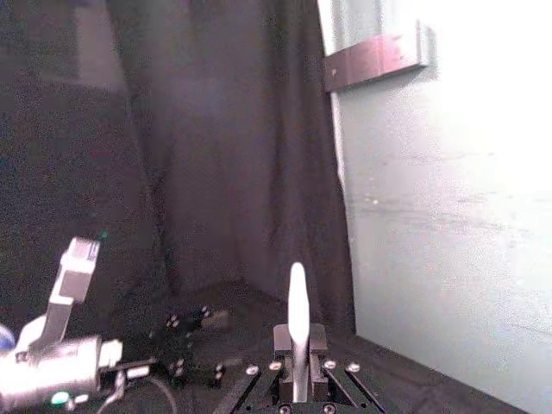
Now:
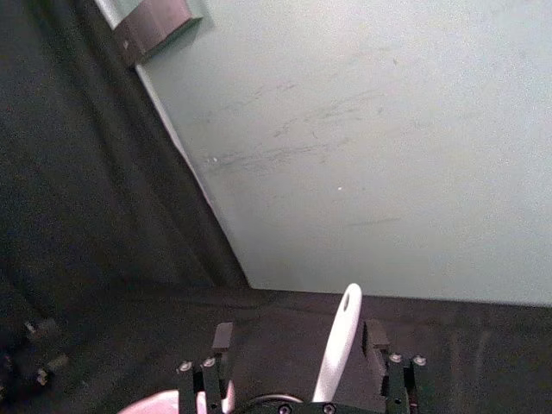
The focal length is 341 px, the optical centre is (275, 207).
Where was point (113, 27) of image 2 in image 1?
[327, 54]
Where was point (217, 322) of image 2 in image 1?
[372, 381]
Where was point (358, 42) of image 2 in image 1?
out of view
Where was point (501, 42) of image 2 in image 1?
out of view
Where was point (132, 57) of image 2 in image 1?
[335, 84]
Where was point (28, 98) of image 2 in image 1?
[235, 96]
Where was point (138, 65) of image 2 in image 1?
[334, 93]
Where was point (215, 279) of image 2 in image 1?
[325, 316]
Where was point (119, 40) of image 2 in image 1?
[327, 67]
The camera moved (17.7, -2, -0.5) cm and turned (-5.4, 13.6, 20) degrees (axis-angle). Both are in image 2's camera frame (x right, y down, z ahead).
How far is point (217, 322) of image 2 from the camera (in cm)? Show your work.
In image 1: (372, 381)
Lens distortion: small
Corrected for the turn = (372, 381) rotated by (5.4, -13.6, -20) degrees = (331, 309)
Disparity in x = 331 - 217 = 114 px
Pixels from centre = 331 - 275 = 56 px
Depth = (focal length × move right - pixels from centre × move ahead) / disparity = (341 × 17.7 - 56 × (-0.5)) / 114 = (6035.7 - (-28)) / 114 = 6063.7 / 114 = 53.2 cm
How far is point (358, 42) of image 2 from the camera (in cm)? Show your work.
In image 1: out of view, so can't triangulate
Depth ≈ 59.2 cm
